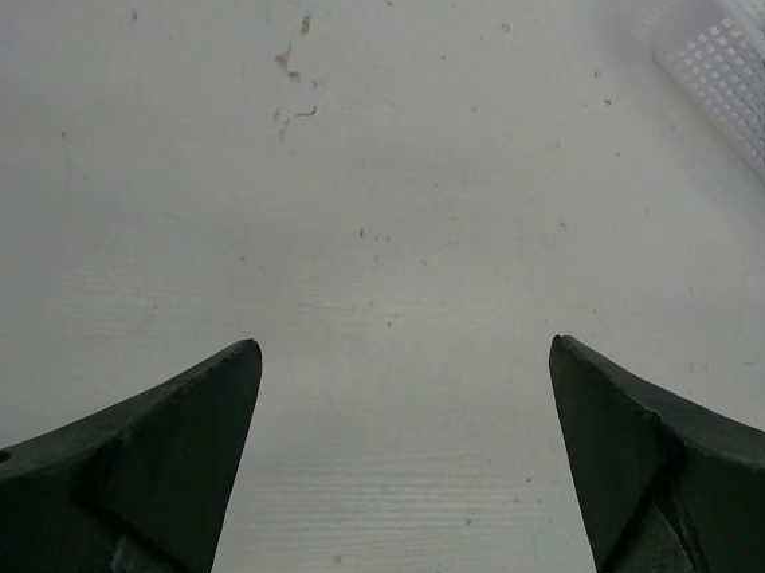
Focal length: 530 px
what's the forward distance to the basket near [711, 43] from the fingertips along the gripper's axis Answer: 32.0 cm
left or right of the gripper, the basket near [711, 43]? Answer: Right
